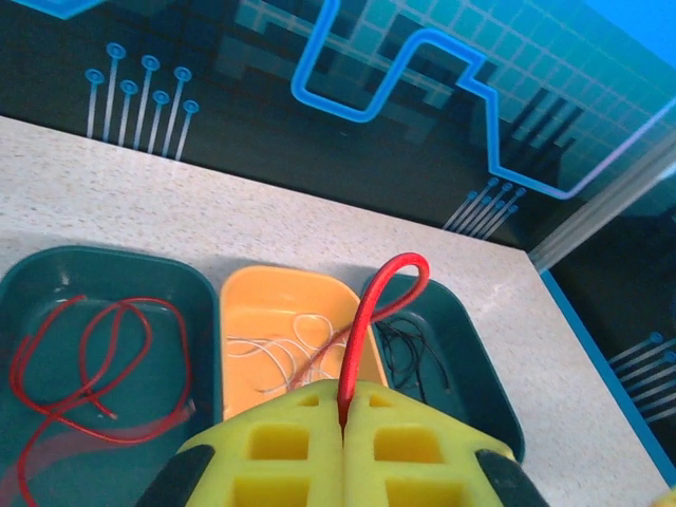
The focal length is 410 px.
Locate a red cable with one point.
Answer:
(364, 327)

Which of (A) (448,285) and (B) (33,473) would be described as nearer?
(B) (33,473)

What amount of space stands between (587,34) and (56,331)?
725 mm

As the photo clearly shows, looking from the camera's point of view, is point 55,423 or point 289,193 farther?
point 289,193

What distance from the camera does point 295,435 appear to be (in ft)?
0.234

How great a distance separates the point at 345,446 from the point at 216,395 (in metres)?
0.288

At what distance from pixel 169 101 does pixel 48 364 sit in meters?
0.339

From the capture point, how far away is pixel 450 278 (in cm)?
70.3

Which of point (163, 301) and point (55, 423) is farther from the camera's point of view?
point (163, 301)

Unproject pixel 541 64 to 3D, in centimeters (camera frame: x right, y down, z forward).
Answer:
(29.1, -26.9, 58.3)

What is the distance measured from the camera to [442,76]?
56.8cm

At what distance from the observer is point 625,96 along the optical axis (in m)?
0.650

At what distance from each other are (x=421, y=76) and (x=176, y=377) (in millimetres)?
481

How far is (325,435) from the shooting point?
0.220 ft

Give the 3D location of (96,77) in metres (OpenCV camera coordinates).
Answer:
(-0.285, -0.207, 0.481)

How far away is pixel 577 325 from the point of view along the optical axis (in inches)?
32.37

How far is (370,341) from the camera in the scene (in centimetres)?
43.7

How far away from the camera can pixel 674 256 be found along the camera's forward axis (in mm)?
712
